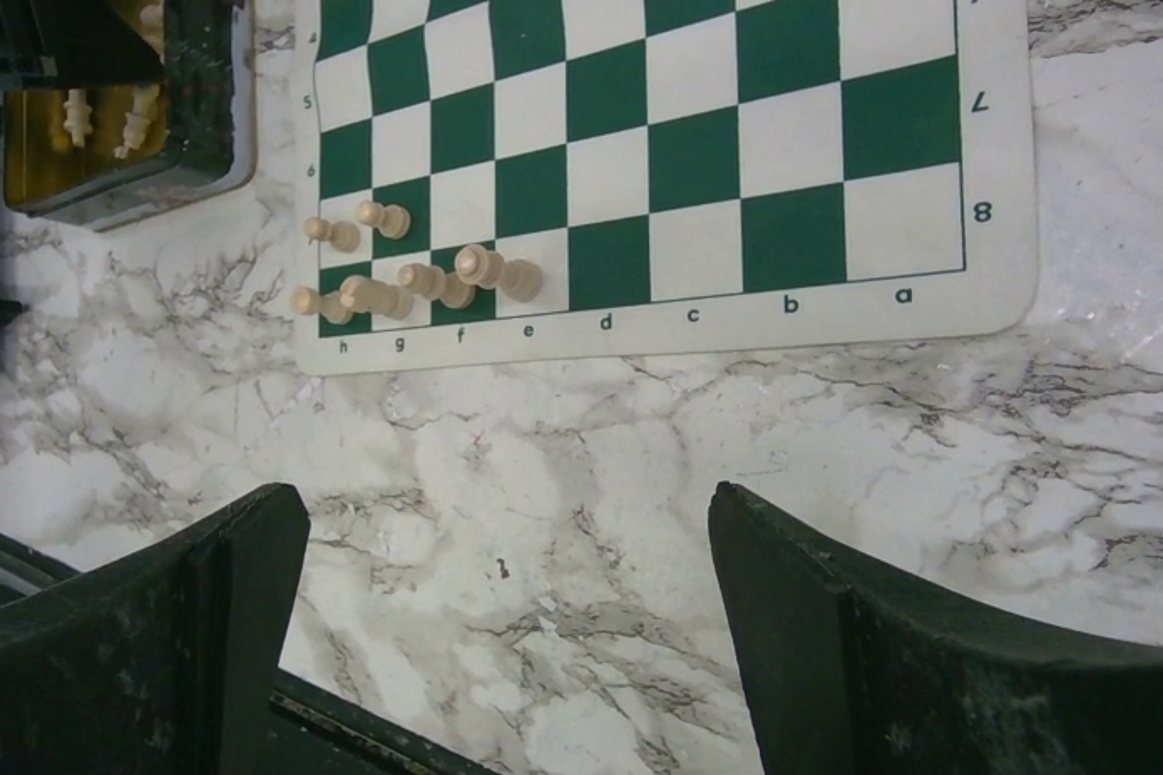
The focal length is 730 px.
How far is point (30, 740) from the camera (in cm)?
6.9
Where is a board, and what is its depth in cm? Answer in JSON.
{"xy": [745, 159], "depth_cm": 27.8}
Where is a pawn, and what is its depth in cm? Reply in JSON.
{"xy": [439, 285], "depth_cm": 31.7}
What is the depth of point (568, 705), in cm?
31.2
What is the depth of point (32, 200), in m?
0.46
